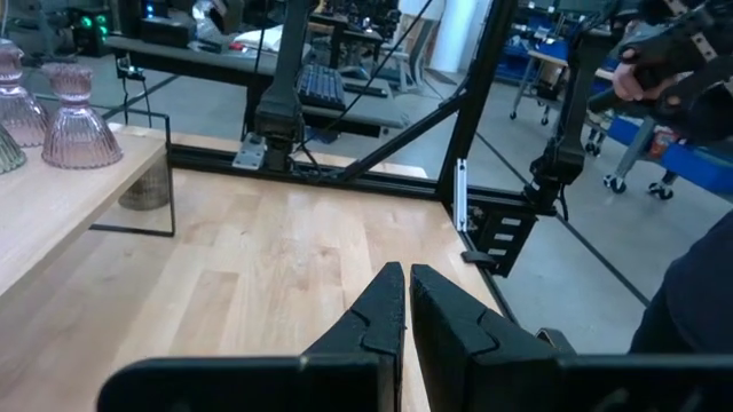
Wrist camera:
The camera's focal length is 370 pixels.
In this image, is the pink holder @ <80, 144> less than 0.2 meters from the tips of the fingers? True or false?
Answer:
false
